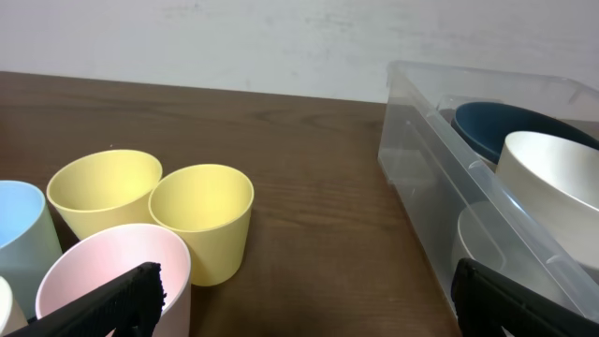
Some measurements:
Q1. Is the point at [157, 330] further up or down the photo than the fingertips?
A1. The point at [157, 330] is further down in the photo.

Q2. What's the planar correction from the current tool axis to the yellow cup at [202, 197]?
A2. Aligning the claw with the yellow cup at [202, 197] in gripper coordinates takes 4 inches left and 3 inches down.

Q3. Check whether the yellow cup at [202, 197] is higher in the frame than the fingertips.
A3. Yes.

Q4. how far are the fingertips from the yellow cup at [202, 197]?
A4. The fingertips are 8 inches from the yellow cup at [202, 197].

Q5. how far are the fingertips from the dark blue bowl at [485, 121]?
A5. The fingertips are 16 inches from the dark blue bowl at [485, 121].

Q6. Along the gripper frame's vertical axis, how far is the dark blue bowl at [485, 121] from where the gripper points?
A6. The TCP, moving up or down in the gripper's own frame to center on the dark blue bowl at [485, 121], needs to go 2 inches down.

